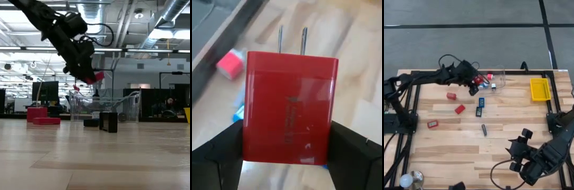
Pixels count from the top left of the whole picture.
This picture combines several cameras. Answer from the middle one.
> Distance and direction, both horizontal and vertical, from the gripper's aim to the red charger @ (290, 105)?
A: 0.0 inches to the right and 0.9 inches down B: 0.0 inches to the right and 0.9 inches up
B
